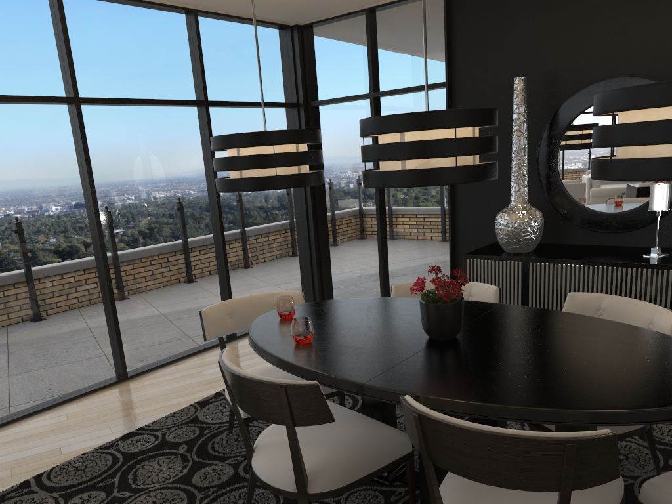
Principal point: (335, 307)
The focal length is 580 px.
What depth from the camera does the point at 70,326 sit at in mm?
4096

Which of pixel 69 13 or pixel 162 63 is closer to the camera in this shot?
pixel 69 13

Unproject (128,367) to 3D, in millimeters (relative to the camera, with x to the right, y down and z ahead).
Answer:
(-1604, 467, 4488)

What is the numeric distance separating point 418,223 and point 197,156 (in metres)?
1.98

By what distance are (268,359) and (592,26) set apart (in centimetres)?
332

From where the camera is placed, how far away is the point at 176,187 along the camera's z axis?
4650mm

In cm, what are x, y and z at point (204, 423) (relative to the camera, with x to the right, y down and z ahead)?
(-81, 71, 356)

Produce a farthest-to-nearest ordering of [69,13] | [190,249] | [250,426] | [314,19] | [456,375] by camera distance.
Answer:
[314,19] → [190,249] → [69,13] → [250,426] → [456,375]

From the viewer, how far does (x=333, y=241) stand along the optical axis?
5834 mm

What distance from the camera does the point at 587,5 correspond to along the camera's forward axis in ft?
13.0

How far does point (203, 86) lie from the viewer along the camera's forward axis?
15.3 feet

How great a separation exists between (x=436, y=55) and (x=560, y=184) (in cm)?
146

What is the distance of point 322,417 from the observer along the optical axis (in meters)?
2.04

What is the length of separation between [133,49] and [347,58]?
1894 mm

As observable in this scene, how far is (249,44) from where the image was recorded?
16.6 feet

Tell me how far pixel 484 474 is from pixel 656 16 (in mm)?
3546

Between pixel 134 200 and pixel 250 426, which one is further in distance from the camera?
pixel 134 200

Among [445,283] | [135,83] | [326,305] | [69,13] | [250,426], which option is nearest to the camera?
[445,283]

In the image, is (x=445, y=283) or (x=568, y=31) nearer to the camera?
(x=445, y=283)

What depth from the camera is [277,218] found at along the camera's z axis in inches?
219

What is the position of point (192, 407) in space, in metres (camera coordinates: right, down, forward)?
(-0.94, 0.66, 3.80)

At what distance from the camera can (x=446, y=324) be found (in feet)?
7.79

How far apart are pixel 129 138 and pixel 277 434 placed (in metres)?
2.87
